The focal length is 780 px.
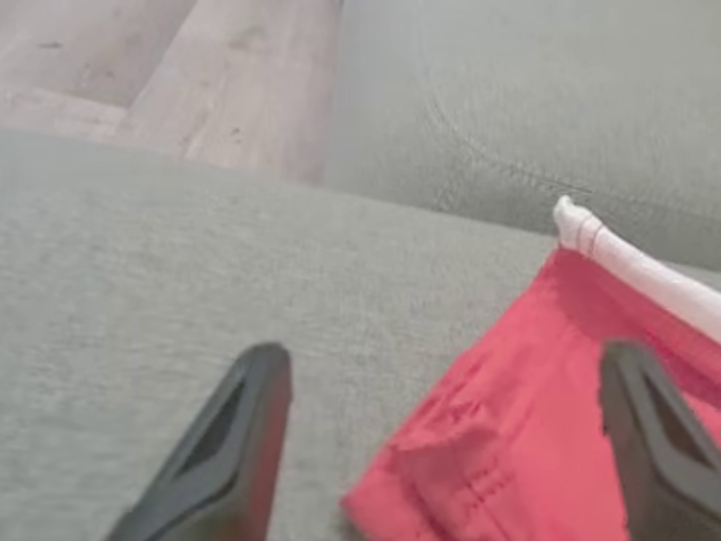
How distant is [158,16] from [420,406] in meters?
1.330

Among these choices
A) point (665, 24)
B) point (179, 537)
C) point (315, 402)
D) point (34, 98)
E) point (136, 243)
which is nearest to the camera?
point (179, 537)

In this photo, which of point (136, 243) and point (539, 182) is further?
point (539, 182)

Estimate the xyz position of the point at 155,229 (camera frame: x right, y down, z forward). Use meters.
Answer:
(-0.062, -0.013, 0.249)

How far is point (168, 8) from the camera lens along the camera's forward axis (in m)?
1.418

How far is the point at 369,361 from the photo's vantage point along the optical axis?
0.212 metres

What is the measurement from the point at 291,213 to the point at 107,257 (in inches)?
2.75

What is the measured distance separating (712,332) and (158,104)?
3.332 ft

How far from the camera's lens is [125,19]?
52.61 inches

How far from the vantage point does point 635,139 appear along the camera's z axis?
19.39 inches

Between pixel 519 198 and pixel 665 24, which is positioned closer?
pixel 519 198

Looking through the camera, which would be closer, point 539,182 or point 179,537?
point 179,537

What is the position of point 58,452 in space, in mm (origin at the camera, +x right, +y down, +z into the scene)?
(-63, 38, 168)

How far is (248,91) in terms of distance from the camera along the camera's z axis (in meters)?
1.228

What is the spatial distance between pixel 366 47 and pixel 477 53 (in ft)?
0.671

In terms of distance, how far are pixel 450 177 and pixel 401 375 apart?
28.3 cm

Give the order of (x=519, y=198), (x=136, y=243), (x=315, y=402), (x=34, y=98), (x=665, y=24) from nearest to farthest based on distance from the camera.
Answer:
(x=315, y=402)
(x=136, y=243)
(x=519, y=198)
(x=665, y=24)
(x=34, y=98)

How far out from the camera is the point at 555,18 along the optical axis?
2.074 ft

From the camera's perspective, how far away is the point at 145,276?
22.6 centimetres

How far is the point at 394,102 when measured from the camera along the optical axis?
564 mm

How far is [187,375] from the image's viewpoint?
0.194 metres

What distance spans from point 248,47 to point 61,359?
124.6cm

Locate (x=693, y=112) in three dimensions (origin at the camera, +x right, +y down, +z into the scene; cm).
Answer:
(23.3, -11.1, 53.2)
